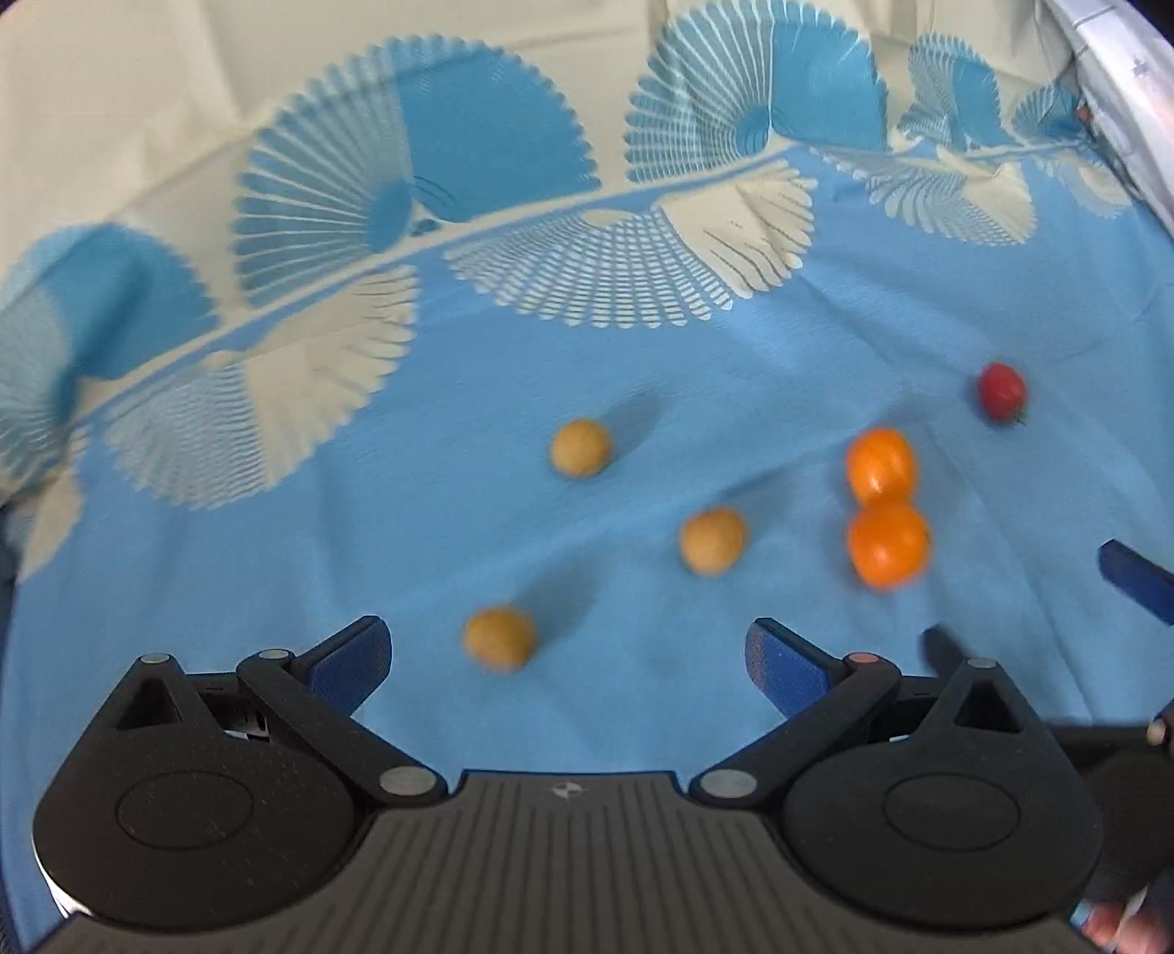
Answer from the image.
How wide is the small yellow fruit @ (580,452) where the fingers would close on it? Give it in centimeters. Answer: 2.7 cm, roughly.
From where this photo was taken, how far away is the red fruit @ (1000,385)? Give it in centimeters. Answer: 22.2 cm, roughly.
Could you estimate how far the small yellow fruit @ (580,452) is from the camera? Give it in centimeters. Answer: It's roughly 24.1 cm from the lens.
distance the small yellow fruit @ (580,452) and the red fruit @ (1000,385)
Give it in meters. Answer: The distance is about 0.230 m.
